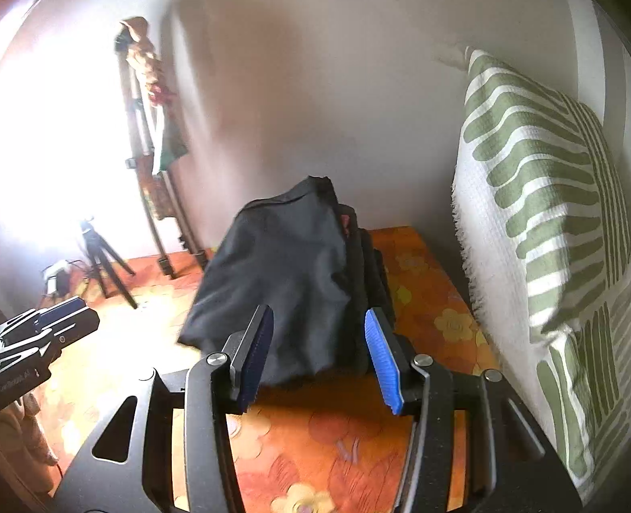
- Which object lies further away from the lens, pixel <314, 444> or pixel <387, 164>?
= pixel <387, 164>
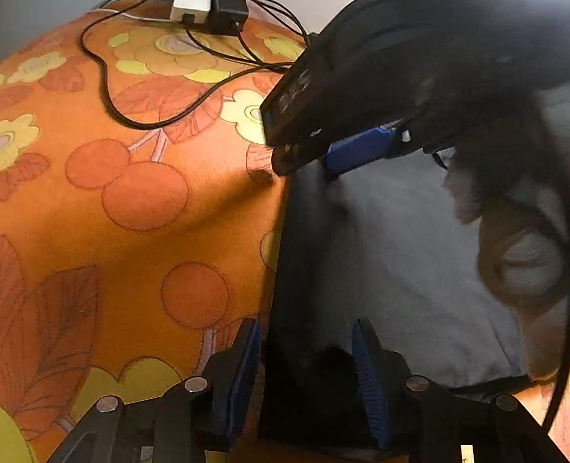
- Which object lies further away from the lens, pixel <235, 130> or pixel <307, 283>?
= pixel <235, 130>
